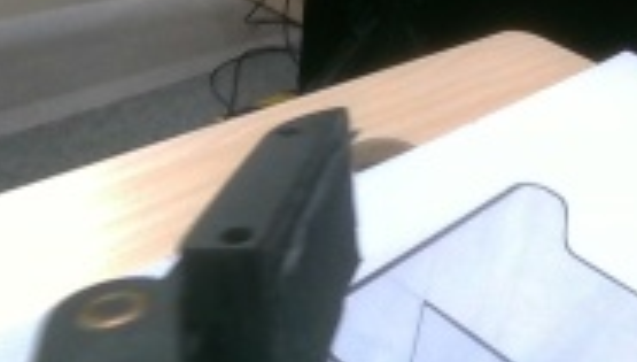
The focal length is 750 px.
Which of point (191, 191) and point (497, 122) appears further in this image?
point (497, 122)

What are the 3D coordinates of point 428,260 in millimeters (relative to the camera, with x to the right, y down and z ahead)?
(28, 20, 188)

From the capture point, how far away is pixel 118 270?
34.9 cm

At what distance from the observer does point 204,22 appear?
6.718 ft

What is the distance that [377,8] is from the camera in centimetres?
149.8

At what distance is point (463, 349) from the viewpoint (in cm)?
19.0

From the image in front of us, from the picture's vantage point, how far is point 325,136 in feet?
0.30

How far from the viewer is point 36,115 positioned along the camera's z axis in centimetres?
167.5

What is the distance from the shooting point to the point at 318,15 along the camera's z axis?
145.8 centimetres

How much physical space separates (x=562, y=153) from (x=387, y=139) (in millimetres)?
107

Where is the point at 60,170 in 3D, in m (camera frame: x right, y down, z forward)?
(-0.471, -0.025, 1.542)

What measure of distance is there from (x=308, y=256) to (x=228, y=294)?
10 mm

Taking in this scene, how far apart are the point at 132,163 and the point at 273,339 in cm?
35.2

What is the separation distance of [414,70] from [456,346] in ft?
1.21

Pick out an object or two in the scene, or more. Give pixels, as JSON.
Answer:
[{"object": "box", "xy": [511, 360]}]

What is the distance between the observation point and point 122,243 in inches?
14.27

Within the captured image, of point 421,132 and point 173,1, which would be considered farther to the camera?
point 173,1

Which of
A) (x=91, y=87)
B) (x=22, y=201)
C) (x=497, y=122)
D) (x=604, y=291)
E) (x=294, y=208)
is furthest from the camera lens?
(x=91, y=87)
